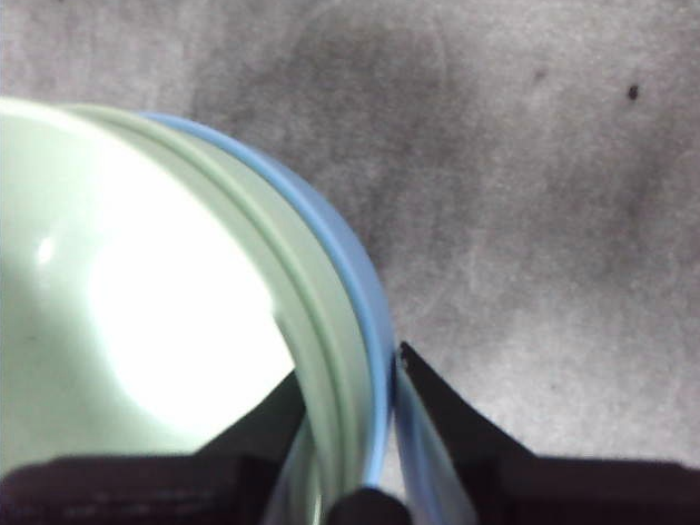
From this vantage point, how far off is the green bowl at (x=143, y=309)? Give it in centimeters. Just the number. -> 15.6
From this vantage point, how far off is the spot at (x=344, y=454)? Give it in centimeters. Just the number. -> 9.9
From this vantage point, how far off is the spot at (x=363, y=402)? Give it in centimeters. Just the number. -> 10.5
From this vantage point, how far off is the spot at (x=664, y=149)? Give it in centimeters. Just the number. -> 12.9
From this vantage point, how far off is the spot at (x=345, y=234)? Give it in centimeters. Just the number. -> 13.3
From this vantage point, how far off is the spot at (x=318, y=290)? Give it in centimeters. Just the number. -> 9.7
